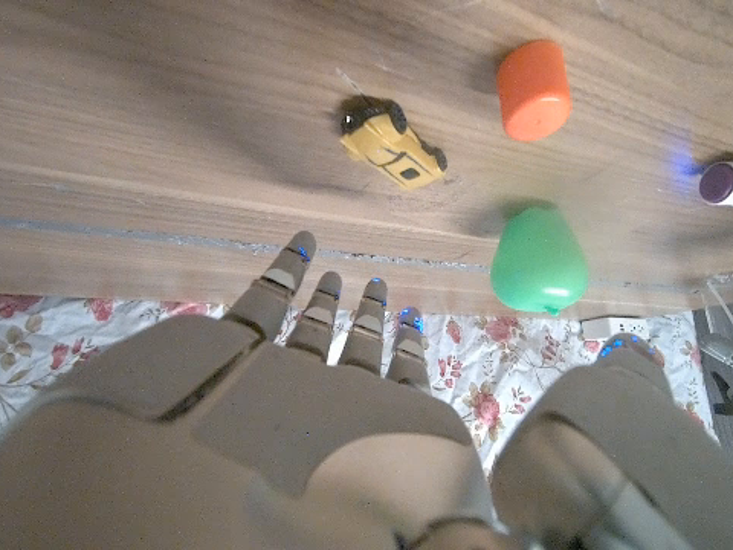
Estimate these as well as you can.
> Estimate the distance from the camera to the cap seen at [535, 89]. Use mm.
128 millimeters
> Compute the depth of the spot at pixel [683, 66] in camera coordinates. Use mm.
142 millimeters
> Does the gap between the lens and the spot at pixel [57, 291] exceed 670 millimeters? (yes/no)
No
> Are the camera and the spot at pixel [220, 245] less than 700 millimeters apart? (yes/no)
Yes
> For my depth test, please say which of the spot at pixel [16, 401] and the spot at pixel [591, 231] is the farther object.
The spot at pixel [16, 401]
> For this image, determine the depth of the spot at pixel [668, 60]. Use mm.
139 millimeters
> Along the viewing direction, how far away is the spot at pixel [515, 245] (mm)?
248 millimeters
